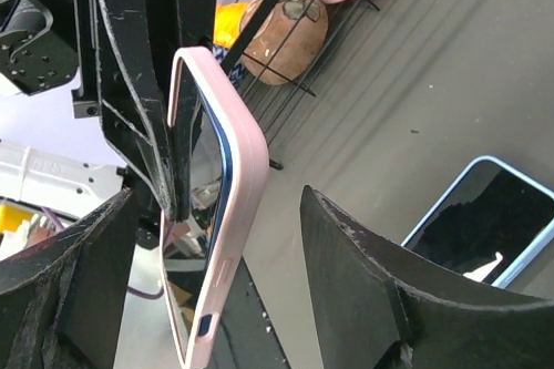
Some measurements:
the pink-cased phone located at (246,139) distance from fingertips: 3.0 centimeters
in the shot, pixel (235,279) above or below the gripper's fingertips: below
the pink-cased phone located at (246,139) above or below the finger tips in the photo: above
